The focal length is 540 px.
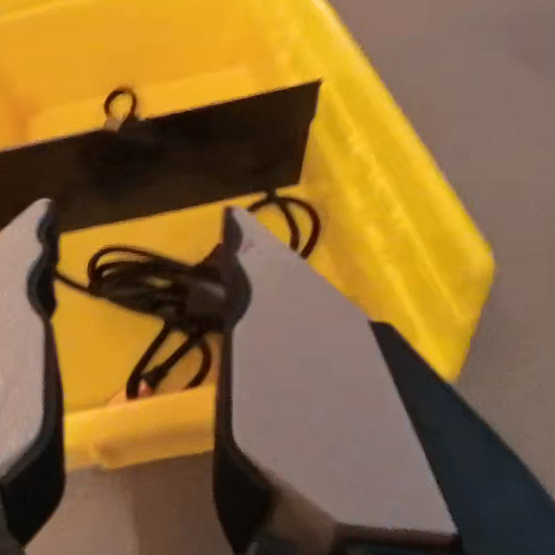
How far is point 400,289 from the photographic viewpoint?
0.806 feet

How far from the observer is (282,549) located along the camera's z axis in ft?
0.206

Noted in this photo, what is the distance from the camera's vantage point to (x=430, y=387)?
3.53 inches

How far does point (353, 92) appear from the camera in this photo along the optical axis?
0.253m

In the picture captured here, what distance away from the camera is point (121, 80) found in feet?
1.263

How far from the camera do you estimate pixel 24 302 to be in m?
0.088

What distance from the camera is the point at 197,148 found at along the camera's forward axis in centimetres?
28.8

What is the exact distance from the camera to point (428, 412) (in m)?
0.085
